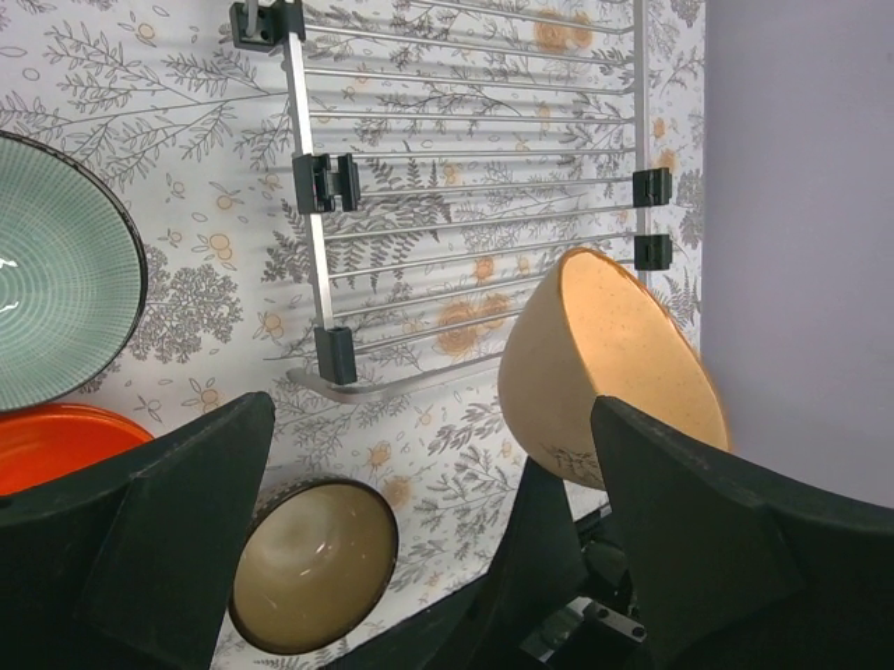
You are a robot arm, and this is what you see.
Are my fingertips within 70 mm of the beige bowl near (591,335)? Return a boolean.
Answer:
False
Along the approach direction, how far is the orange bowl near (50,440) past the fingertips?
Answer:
Something like 35 mm.
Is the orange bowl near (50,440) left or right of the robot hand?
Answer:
Hmm, left.
